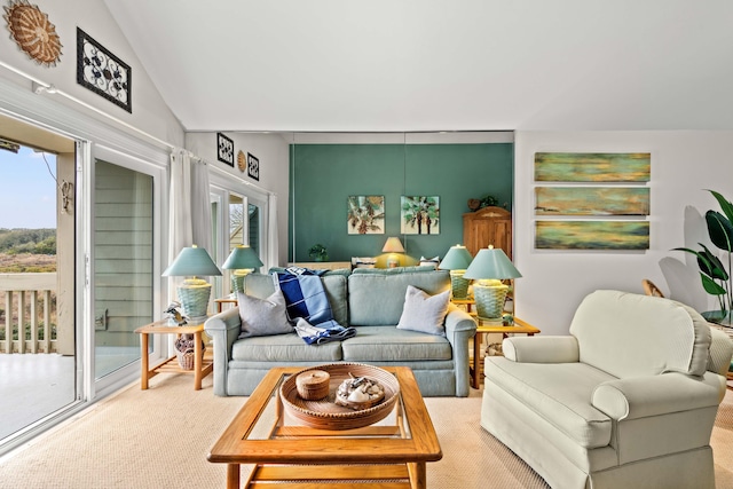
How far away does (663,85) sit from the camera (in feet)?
11.8

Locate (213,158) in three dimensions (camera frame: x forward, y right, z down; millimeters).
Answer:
(4230, -1645, -924)

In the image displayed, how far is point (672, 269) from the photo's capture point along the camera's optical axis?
4.10 metres

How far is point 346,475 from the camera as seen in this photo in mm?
1709

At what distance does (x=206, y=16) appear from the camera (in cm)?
301

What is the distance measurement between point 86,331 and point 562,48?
4.27 metres

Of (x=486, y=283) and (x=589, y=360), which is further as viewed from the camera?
(x=486, y=283)

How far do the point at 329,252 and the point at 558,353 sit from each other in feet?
7.74

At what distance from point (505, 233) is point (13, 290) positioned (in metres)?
3.99

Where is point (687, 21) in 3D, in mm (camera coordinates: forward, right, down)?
(2996, 2448, -1702)

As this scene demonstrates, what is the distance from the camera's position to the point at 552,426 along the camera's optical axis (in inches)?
71.1

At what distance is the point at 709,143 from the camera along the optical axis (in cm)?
408

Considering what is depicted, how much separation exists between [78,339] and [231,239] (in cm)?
186

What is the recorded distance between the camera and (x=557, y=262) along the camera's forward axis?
4.13m

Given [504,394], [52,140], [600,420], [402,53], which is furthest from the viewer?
[402,53]

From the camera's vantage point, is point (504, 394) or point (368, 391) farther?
point (504, 394)

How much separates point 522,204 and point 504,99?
108cm

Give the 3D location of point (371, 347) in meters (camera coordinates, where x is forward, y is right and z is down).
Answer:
(2.91, 0.04, 0.76)

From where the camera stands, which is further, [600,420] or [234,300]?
[234,300]

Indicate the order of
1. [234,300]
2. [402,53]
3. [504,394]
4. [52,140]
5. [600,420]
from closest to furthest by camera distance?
[600,420]
[504,394]
[52,140]
[402,53]
[234,300]

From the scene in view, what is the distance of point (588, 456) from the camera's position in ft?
5.33

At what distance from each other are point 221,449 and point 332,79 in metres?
3.11

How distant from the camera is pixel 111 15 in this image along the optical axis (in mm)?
2990
